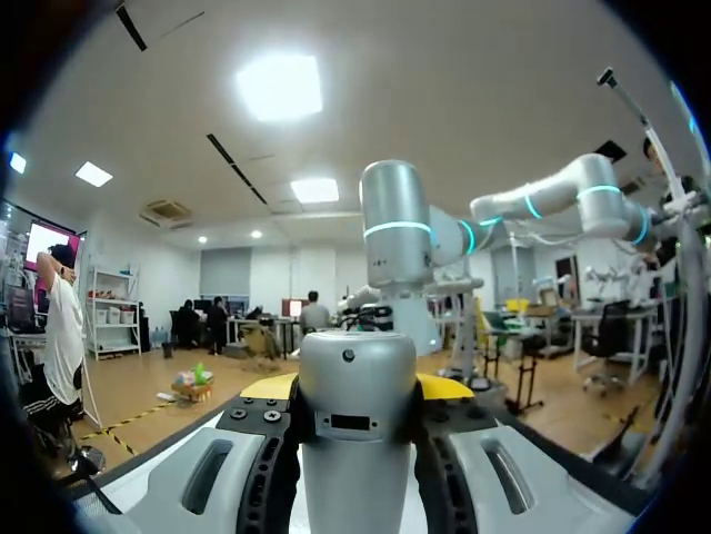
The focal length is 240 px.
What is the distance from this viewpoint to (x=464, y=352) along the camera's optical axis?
1.884 m

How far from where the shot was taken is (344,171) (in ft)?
8.910

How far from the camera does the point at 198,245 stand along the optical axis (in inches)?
180.17

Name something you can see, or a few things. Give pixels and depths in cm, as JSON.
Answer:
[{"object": "probe", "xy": [358, 433], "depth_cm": 7.0}]

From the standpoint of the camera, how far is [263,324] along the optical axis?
4.295 meters

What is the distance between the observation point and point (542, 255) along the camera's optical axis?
394.9cm

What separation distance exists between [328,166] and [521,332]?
8.812 ft

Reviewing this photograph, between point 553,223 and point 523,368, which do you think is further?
point 553,223

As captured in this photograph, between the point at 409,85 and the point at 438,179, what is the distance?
1617 millimetres

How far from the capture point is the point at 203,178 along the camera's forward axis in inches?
93.15

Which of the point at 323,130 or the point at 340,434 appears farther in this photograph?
the point at 323,130

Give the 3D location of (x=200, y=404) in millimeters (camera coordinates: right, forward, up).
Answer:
(-1609, 1683, -1292)

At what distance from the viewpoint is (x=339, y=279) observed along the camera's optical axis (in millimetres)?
4791

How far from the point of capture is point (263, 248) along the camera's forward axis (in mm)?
4922

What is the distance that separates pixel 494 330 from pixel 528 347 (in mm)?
1658

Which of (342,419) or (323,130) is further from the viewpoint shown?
(323,130)

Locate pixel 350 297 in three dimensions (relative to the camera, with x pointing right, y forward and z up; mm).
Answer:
(-73, 1573, -150)

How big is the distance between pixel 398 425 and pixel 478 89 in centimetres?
219.1
